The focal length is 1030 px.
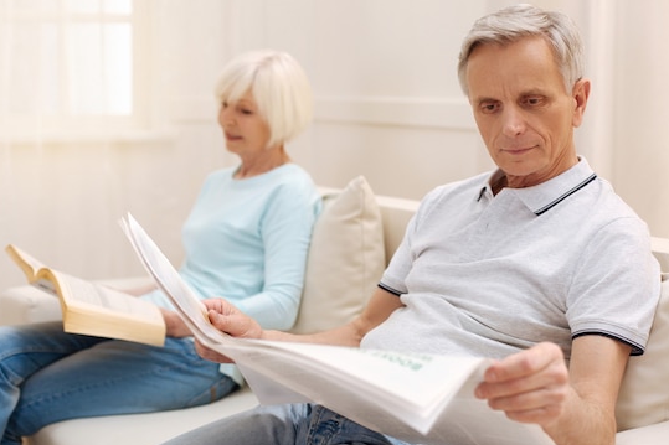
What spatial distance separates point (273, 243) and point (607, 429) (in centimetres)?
120

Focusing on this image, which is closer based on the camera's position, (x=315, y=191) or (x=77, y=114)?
(x=315, y=191)

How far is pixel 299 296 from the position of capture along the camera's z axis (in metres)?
2.31

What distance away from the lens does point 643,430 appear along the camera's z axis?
4.68ft

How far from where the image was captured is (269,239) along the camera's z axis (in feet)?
7.71

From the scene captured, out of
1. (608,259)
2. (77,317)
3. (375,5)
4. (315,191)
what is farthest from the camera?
(375,5)

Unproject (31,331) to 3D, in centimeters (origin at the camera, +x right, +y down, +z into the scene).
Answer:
(-66, 24, 226)

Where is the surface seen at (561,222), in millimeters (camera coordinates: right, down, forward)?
(331, 0, 1500)

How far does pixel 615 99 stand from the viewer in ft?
7.31

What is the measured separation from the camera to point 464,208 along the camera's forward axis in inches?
66.3

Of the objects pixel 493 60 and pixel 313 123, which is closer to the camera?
pixel 493 60

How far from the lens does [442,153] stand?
117 inches

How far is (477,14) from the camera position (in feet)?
9.34

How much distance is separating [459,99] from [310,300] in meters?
0.88

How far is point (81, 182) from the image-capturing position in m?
3.36

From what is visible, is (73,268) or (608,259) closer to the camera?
(608,259)

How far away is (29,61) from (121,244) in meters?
0.67

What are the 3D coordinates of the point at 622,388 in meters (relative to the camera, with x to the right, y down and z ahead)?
(0.42, 0.24, 1.49)

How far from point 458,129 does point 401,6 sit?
0.51 metres

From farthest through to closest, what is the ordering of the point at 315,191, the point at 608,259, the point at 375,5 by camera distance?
1. the point at 375,5
2. the point at 315,191
3. the point at 608,259

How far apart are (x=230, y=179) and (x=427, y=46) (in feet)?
2.67

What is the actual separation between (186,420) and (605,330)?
104 centimetres

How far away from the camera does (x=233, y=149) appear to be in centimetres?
254
